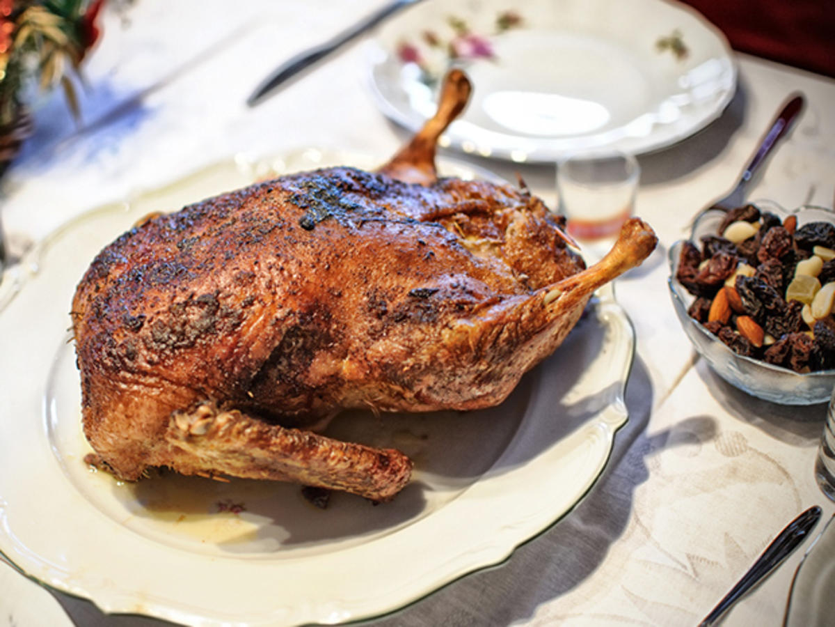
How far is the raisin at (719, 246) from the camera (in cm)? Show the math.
Edges: (702, 249), (736, 246)
Real span parallel to the image plane ~ 2.1 cm
Span in pixels = sqrt((736 - 702)**2 + (249 - 246)**2) = 34 px
Focal length ~ 1150 px
Depth = focal length * real span / span in pixels = 1150 * 2.1 / 34 = 71.0 cm
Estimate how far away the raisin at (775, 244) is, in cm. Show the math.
Edges: (780, 226), (780, 260)
Real span parallel to the image plane ~ 2.0 cm
Span in pixels = 260 - 226 = 34 px
Depth = focal length * real span / span in pixels = 1150 * 2.0 / 34 = 67.6 cm
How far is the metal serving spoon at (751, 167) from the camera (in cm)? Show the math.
Edges: (797, 91), (695, 223)
Real span parallel to the image plane ~ 12.1 cm
Span in pixels = sqrt((797 - 695)**2 + (223 - 91)**2) = 167 px
Depth = focal length * real span / span in pixels = 1150 * 12.1 / 167 = 83.3 cm
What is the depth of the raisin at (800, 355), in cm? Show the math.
Edges: (801, 332), (800, 372)
Real span parallel to the image plane ~ 2.2 cm
Span in pixels = sqrt((801 - 800)**2 + (372 - 332)**2) = 40 px
Depth = focal length * real span / span in pixels = 1150 * 2.2 / 40 = 63.2 cm
